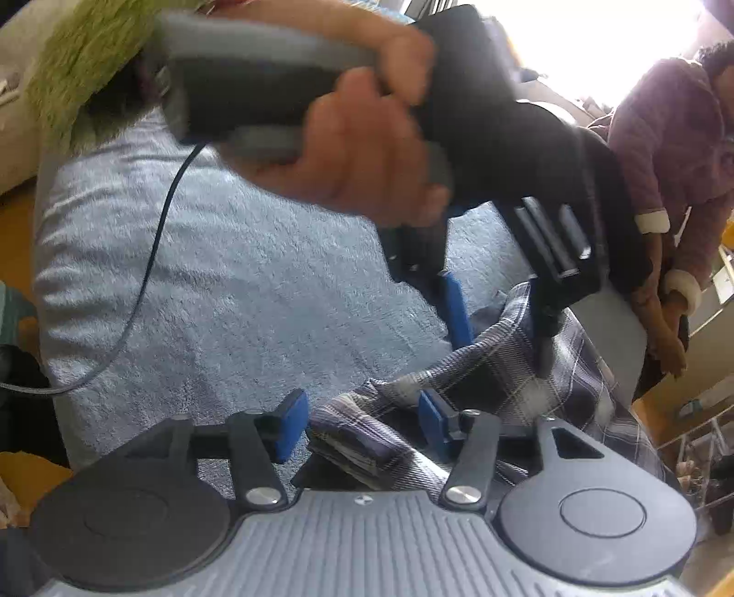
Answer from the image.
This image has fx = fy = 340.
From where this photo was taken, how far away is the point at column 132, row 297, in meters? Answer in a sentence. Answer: The distance from the camera to the point at column 132, row 297 is 0.261 m.
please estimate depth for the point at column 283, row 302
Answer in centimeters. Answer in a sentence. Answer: The depth of the point at column 283, row 302 is 30.2 cm.
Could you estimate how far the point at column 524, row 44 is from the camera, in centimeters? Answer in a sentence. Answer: The point at column 524, row 44 lies at roughly 185.6 cm from the camera.
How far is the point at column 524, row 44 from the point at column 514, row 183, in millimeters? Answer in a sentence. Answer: The straight-line distance between the point at column 524, row 44 and the point at column 514, row 183 is 2939 mm.
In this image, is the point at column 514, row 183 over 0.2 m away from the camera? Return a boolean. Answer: False
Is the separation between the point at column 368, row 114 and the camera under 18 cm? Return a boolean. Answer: True
